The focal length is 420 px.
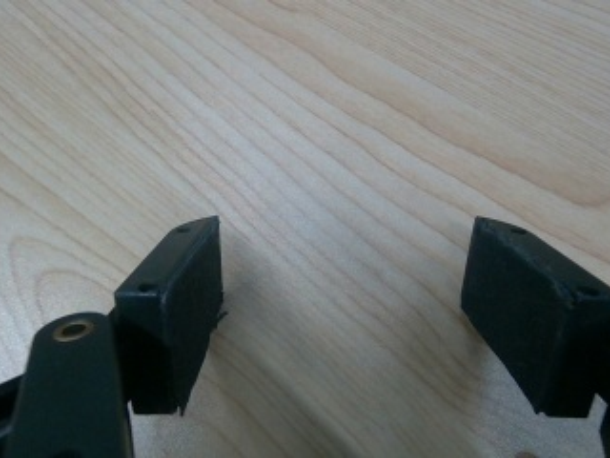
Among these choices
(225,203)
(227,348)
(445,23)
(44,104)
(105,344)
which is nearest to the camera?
(105,344)

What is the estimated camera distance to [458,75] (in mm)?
150

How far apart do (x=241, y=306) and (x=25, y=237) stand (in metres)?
0.067

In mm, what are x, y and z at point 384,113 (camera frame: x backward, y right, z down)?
(-141, 27, -39)

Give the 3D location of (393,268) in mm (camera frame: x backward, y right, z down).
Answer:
(-113, 24, 11)

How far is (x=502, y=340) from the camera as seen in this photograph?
0.261 ft

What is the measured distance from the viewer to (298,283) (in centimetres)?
11.1

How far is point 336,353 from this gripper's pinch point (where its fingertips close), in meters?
0.026

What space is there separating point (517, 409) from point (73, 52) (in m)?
0.187

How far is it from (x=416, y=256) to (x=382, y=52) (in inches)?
3.35

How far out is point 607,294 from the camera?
63 millimetres

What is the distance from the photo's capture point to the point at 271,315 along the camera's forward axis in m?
0.106

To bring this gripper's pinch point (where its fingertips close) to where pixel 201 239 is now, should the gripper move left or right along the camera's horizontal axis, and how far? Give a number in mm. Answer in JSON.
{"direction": "left", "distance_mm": 29}

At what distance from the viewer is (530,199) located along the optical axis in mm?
124

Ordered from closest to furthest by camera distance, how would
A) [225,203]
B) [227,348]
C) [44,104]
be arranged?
[227,348], [225,203], [44,104]

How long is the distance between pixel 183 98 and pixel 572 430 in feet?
0.481

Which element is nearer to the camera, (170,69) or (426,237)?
(426,237)

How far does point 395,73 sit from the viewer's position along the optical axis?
0.495 feet

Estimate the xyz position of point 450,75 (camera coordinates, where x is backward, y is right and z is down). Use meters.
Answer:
(-0.150, 0.053, -0.056)

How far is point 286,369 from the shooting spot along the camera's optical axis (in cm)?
10.0

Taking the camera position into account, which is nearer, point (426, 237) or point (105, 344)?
point (105, 344)

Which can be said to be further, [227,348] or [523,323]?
[227,348]

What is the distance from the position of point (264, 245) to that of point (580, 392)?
7.8 cm

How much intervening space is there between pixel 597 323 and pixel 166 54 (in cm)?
15.7

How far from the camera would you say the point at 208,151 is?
133 millimetres

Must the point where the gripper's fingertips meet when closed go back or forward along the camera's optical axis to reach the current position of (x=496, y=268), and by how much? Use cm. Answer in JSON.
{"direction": "back", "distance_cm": 3.0}

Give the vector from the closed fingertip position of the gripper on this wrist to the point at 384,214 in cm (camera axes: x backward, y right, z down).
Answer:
(-0.9, 1.5, -1.1)
